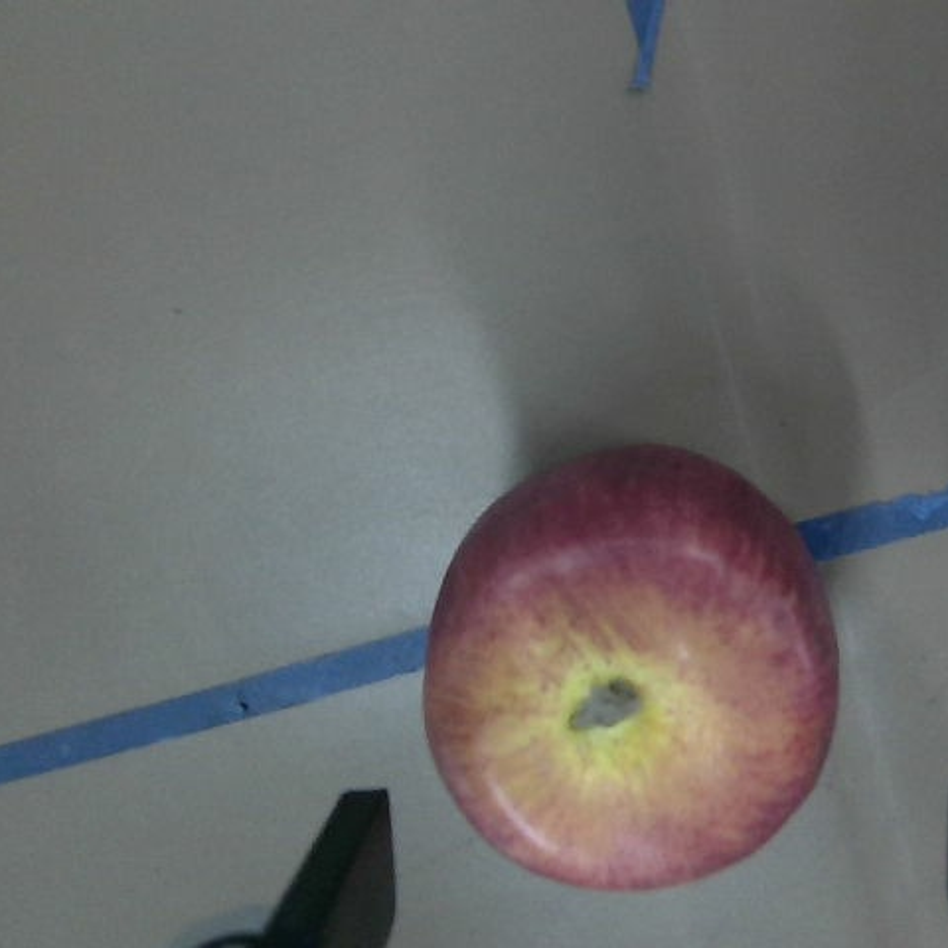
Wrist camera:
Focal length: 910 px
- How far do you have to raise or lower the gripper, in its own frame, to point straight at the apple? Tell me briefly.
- Roughly 1.0 inches up.
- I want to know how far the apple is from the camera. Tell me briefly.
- Estimated at 5.5 inches.
